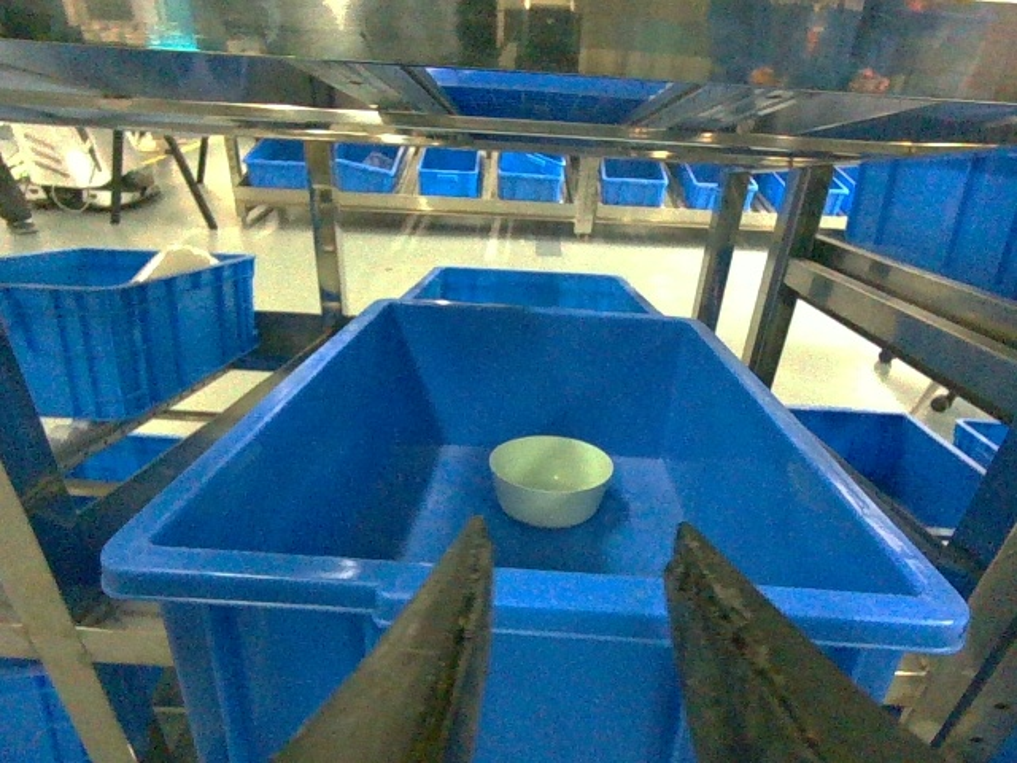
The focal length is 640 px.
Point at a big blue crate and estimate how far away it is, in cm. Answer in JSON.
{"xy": [240, 563], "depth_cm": 24.9}
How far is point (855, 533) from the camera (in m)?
0.31
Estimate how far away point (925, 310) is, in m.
0.72
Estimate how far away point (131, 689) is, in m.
0.50
